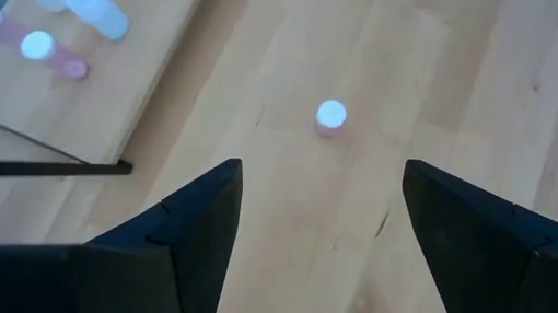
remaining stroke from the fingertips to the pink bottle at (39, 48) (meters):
0.21
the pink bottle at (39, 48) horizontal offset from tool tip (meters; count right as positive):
-0.23
